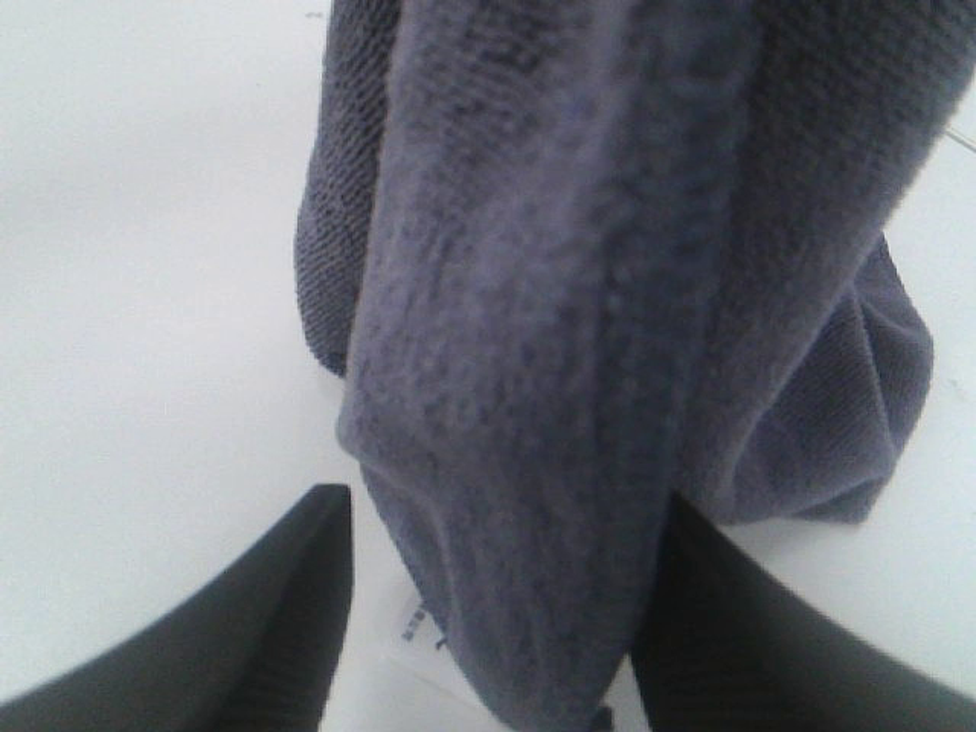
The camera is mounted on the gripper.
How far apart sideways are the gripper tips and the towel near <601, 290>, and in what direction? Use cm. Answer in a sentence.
The left/right gap between the gripper fingers and the towel near <601, 290> measures 1.1 centimetres right.
